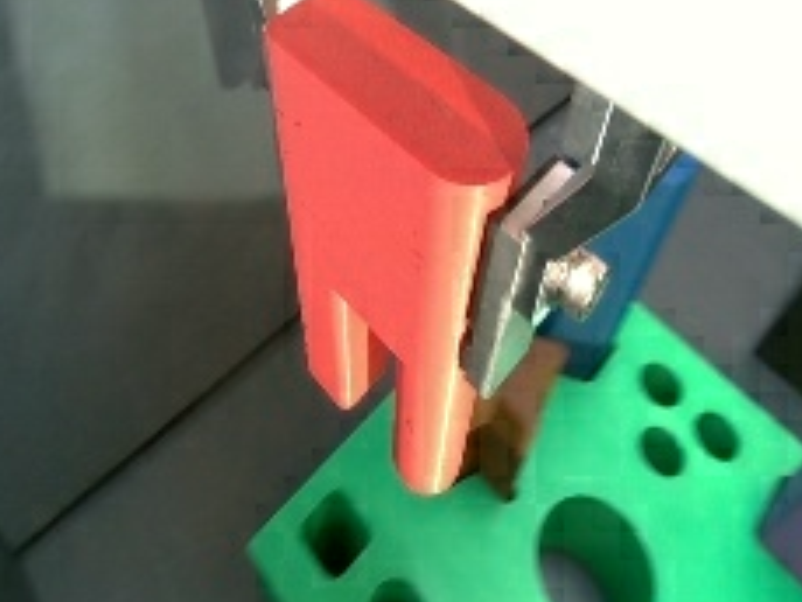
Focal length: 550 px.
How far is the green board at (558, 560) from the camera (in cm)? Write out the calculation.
Real size: about 23.1 cm
Edges: (257, 560), (772, 560)
Apparent size = 772 - 257 = 515 px
Distance from the camera = focal length * real size / apparent size = 550 * 23.1 / 515 = 24.7 cm
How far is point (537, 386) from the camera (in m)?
0.234
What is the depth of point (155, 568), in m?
0.291
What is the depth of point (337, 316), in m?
0.169
